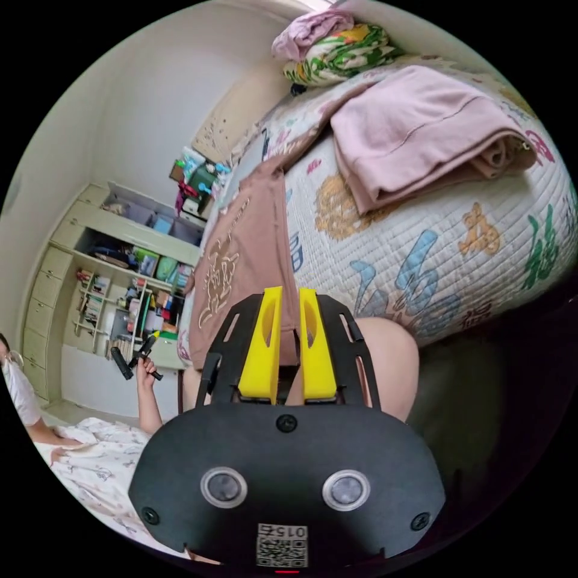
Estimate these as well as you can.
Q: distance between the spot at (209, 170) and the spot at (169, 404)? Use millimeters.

Roughly 4600 millimeters in a straight line.

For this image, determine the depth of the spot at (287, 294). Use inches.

13.8 inches.

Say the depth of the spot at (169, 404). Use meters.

Close to 2.603 meters.

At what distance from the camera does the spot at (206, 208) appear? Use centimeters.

The camera is 244.8 centimeters from the spot at (206, 208).

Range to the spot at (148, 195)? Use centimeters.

Looks like 257.2 centimeters.

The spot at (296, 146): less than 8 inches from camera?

no

